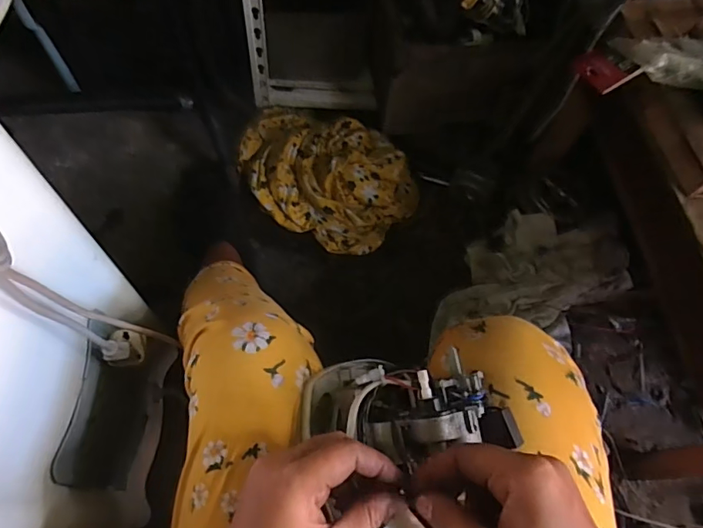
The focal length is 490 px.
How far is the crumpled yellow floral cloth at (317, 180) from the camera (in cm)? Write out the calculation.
Opposite edges: (240, 171), (411, 173)
True size ≈ 31.4 cm
Apparent size = √((411 - 240)² + (173 - 171)²) = 171 px
Distance = focal length · true size / apparent size = 490 · 31.4 / 171 = 90.0 cm
